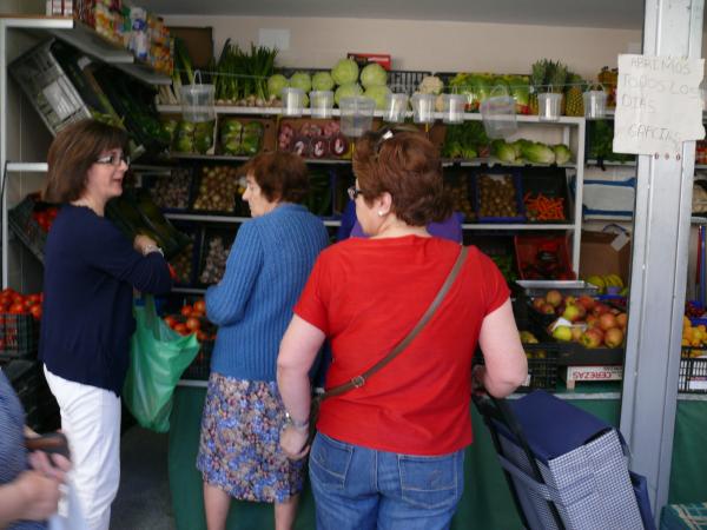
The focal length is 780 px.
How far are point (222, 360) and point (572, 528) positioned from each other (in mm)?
1323

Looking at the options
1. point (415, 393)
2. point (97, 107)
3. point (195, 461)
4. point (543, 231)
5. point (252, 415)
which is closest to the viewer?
point (415, 393)

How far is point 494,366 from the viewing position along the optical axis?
201cm

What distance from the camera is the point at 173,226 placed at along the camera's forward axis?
5.91 metres

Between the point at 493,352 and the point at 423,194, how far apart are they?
45cm

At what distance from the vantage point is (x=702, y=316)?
4.04 meters

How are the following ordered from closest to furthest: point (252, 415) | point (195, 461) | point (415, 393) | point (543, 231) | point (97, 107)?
point (415, 393)
point (252, 415)
point (195, 461)
point (97, 107)
point (543, 231)

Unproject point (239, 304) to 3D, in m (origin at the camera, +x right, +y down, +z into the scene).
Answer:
(-0.39, 0.13, 2.64)

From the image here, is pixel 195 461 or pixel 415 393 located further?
pixel 195 461

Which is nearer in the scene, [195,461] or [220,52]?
[195,461]

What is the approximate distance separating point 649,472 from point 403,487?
1.63m

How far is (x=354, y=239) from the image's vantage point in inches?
77.4

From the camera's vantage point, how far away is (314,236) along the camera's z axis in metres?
2.79

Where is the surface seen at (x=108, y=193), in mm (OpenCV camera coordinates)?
(-861, -251, 2732)

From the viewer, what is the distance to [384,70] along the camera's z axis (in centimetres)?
635

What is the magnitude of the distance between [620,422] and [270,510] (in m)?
1.49

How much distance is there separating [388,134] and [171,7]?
4.80 metres

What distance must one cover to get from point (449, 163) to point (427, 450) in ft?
14.6

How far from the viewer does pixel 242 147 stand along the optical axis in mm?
5961

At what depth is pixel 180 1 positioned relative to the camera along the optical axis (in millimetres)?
6141

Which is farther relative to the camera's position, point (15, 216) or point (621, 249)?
point (621, 249)

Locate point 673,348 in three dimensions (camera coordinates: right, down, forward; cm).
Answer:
(127, 33, 307)

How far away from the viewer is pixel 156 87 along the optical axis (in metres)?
5.68
